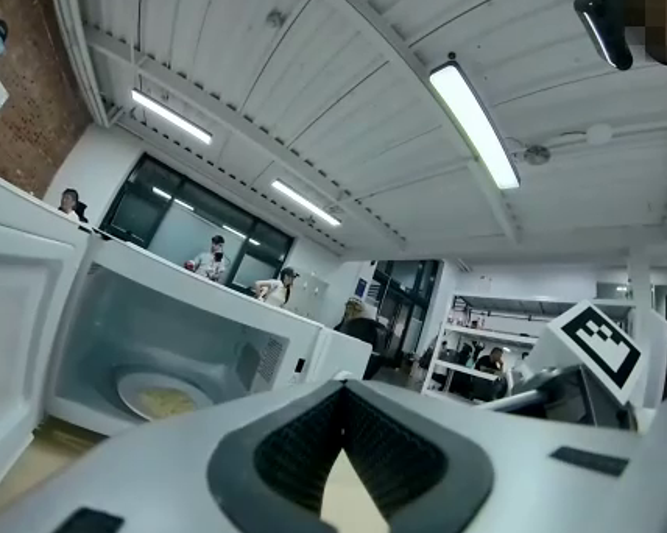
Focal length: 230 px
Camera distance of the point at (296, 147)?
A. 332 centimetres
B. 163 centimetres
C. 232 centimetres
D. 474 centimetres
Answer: C
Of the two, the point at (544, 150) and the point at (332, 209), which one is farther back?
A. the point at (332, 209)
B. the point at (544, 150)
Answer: A
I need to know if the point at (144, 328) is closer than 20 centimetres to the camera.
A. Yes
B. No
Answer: B
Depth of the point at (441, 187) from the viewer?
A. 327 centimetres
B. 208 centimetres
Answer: B
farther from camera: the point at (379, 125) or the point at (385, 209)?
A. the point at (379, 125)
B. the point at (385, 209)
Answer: B
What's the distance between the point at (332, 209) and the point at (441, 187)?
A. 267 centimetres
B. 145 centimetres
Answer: B
